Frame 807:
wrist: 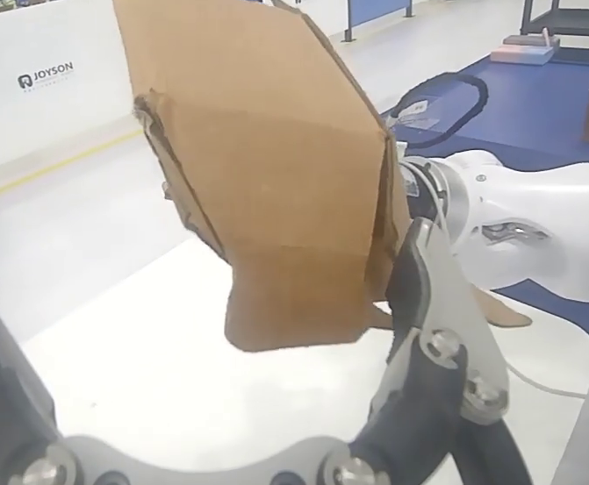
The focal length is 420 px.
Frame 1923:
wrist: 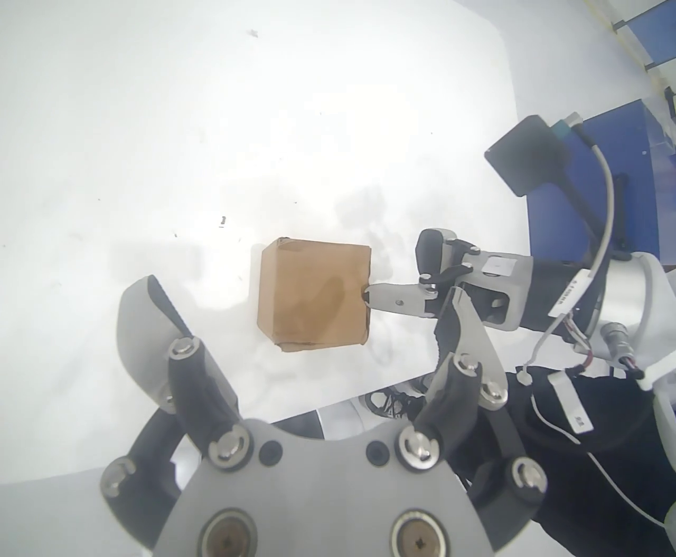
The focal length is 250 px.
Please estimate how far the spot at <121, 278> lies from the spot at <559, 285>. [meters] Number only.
0.34

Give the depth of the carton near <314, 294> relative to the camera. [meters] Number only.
0.19

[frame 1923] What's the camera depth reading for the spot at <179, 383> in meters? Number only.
0.07

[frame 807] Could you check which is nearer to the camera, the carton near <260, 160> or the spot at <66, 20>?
carton near <260, 160>

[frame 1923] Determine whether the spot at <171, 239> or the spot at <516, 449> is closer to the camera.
spot at <516, 449>

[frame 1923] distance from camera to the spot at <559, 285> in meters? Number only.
0.16

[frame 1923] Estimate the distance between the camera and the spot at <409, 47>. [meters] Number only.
0.34

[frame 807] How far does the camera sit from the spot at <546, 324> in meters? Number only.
0.59

